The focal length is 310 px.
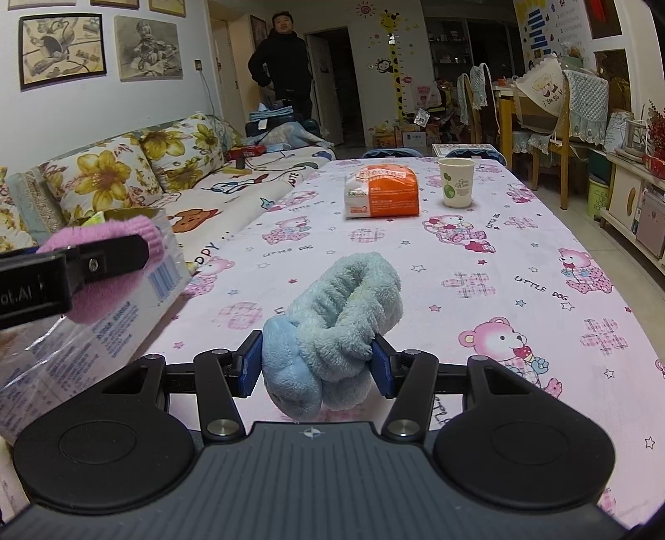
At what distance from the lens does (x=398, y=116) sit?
11.812ft

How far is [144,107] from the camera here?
137.6cm

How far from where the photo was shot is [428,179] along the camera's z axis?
654mm

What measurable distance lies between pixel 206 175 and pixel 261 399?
1480 mm

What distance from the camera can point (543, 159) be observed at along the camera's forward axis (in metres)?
1.554

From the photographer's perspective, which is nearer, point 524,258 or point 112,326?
point 112,326

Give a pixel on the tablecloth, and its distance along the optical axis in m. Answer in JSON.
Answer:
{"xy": [499, 258], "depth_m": 0.327}

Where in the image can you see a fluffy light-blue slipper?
(333,328)

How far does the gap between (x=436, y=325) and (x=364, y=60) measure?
4.137 meters

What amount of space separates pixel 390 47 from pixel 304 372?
13.980 ft

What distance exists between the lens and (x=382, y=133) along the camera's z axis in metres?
3.715

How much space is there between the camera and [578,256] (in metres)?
0.297

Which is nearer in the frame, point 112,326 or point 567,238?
point 112,326

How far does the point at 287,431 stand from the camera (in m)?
0.057

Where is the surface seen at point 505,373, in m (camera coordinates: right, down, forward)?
(0.055, 0.031, 0.072)

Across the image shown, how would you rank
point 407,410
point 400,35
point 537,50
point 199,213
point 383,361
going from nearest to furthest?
1. point 407,410
2. point 383,361
3. point 199,213
4. point 537,50
5. point 400,35

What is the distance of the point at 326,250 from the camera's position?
416 millimetres

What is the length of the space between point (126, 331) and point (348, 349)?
23.5 cm

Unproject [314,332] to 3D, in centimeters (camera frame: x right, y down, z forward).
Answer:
(0.0, 2.6, 11.7)
